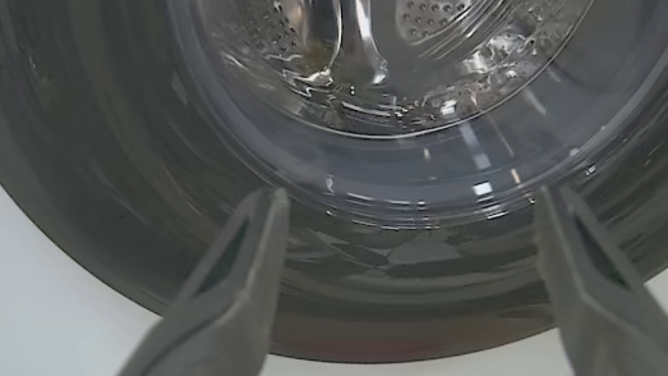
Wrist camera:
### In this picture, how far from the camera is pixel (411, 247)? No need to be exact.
0.38 meters.

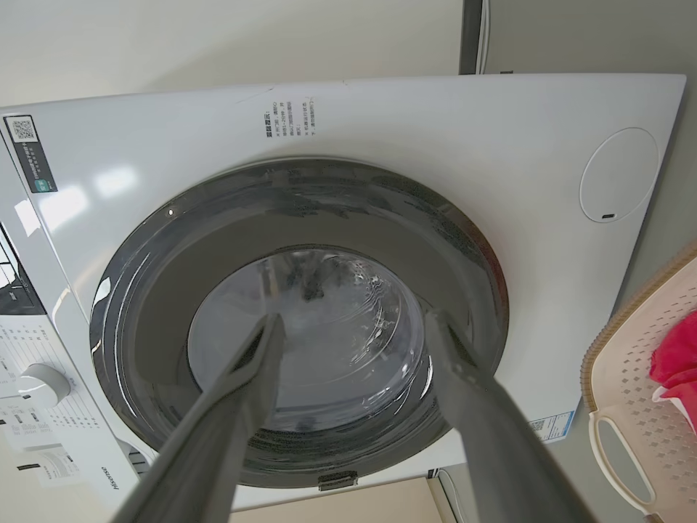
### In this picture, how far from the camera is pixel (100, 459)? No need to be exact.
0.50 meters.

